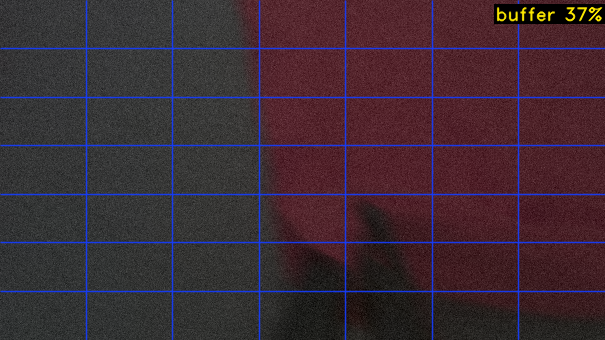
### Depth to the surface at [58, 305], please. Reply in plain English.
Depth: 14.3 centimetres.

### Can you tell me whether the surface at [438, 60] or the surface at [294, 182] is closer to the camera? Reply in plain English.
Closer: the surface at [294, 182]

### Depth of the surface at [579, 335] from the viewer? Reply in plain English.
Around 16.7 centimetres.

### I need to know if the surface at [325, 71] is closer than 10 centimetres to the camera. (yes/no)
No.

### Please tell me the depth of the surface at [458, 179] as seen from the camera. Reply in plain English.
About 18.5 centimetres from the camera.

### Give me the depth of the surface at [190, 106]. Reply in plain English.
Roughly 18.8 centimetres.

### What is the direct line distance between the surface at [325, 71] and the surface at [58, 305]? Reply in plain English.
That's roughly 15.1 centimetres.

